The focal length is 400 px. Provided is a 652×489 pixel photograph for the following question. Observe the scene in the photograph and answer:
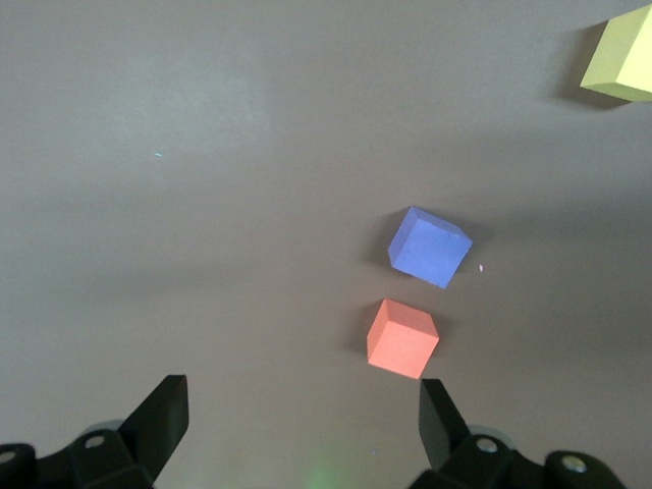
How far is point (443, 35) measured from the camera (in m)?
0.397

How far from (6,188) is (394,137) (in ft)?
1.545

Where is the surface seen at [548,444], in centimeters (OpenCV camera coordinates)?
(30.9, 27.6, 55.0)

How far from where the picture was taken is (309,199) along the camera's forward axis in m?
0.461

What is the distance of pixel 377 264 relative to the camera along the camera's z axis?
1.582 ft

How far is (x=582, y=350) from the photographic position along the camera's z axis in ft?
1.644

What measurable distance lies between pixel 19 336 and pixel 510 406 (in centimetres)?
68.7

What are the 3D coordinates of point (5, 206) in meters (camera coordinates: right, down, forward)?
(-0.402, -0.053, 0.486)

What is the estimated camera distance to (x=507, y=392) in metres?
0.528

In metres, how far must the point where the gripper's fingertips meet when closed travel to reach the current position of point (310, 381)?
0.397

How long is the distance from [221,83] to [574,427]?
633 mm

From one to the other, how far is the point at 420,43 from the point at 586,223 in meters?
0.276

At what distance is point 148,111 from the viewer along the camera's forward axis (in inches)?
17.29

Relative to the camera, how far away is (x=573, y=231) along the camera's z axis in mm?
454

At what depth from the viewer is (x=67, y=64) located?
1.404 ft

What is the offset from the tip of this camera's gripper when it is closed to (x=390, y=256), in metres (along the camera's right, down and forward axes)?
(0.079, -0.054, 0.279)

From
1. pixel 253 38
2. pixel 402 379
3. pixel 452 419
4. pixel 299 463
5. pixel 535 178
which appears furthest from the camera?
pixel 299 463

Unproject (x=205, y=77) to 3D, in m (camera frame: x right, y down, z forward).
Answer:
(-0.134, -0.185, 0.424)

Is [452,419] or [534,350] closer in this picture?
[452,419]

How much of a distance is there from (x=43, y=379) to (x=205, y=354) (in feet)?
0.829

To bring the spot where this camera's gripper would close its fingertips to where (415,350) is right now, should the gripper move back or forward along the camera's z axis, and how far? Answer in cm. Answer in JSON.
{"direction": "forward", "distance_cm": 28.5}

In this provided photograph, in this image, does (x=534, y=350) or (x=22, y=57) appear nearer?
(x=22, y=57)

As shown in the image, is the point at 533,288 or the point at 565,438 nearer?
the point at 533,288

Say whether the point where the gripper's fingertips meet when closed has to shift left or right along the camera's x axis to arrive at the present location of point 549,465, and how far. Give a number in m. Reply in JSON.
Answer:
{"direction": "right", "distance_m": 0.066}

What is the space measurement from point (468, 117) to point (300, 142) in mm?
184

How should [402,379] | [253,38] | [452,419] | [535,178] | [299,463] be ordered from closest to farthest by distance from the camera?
[452,419]
[253,38]
[535,178]
[402,379]
[299,463]

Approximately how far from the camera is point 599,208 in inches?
17.45
